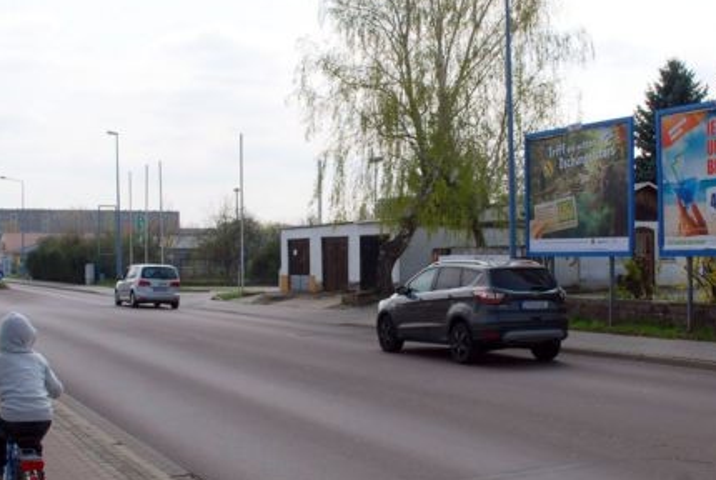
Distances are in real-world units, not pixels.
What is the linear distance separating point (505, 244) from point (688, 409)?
28958 millimetres

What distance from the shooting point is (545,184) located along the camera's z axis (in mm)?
22818

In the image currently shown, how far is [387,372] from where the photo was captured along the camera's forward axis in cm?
1543

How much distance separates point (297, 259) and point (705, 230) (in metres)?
30.3

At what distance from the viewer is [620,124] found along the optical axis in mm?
20821

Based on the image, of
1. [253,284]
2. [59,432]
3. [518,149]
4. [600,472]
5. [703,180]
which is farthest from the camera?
[253,284]

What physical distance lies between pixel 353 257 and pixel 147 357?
25.3m

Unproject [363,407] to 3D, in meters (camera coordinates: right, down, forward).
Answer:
(0.07, 1.90, 11.74)

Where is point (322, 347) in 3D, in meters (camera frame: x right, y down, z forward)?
(-0.69, 2.09, 20.23)

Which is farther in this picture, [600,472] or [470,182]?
[470,182]

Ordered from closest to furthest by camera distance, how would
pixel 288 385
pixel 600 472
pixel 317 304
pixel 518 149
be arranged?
pixel 600 472 < pixel 288 385 < pixel 518 149 < pixel 317 304

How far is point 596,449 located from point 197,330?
55.6ft

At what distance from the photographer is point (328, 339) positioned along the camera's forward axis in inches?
892

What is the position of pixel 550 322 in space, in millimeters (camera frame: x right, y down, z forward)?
(3057, 1309, 16318)

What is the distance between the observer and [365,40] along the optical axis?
32971 millimetres

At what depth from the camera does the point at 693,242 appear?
62.5 ft

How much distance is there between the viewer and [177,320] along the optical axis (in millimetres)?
29160

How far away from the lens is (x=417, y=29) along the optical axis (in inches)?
1280

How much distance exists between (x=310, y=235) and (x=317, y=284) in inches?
95.4

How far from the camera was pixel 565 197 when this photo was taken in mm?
22195

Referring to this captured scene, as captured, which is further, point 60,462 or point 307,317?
point 307,317

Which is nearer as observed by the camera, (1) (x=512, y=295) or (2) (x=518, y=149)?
(1) (x=512, y=295)

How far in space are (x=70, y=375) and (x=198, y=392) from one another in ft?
9.84
